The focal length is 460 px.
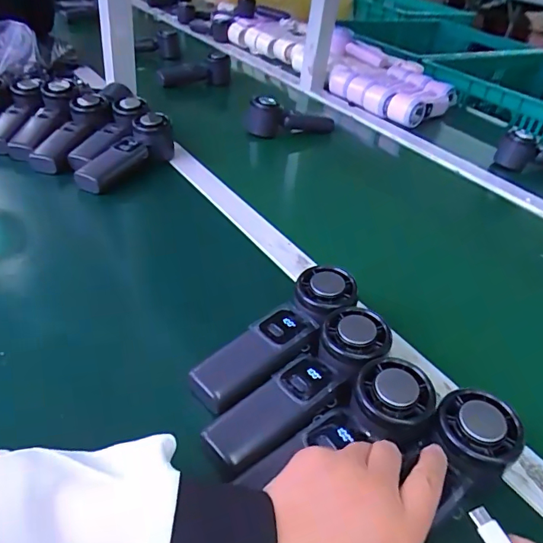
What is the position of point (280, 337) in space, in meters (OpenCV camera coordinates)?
(0.007, 0.054, 0.379)

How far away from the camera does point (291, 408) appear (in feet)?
1.08

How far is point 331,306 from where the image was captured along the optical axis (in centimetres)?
38.8

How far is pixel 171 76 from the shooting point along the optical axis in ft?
3.34

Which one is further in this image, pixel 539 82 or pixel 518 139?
pixel 539 82

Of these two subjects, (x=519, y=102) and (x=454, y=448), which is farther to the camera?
(x=519, y=102)

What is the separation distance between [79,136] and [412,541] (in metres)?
0.65

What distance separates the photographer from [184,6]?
4.975 feet

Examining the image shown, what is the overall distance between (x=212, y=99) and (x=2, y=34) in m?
0.44

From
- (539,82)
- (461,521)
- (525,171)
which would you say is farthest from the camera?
(539,82)

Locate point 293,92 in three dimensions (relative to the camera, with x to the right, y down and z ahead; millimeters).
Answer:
(52, -429, 1110)

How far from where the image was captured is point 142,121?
64.8 cm

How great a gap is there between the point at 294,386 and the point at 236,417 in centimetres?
4.8

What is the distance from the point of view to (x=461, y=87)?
3.733 feet

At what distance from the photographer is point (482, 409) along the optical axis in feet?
1.02

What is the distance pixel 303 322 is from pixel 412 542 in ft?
0.64

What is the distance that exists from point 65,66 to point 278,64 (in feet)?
1.76

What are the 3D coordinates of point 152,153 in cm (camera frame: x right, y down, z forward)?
(-17.1, -17.0, 66.5)

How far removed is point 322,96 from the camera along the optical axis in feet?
3.48

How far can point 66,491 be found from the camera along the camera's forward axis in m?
0.23

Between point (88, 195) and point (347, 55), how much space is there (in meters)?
0.87

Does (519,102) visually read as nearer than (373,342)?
No

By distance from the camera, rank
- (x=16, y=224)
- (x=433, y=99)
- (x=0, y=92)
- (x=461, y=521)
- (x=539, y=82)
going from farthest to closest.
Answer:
(x=539, y=82), (x=433, y=99), (x=0, y=92), (x=16, y=224), (x=461, y=521)
